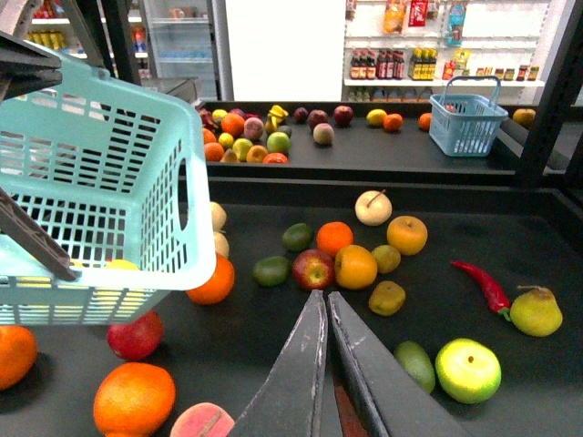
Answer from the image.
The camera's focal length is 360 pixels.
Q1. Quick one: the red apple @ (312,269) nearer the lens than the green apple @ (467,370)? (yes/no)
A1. No.

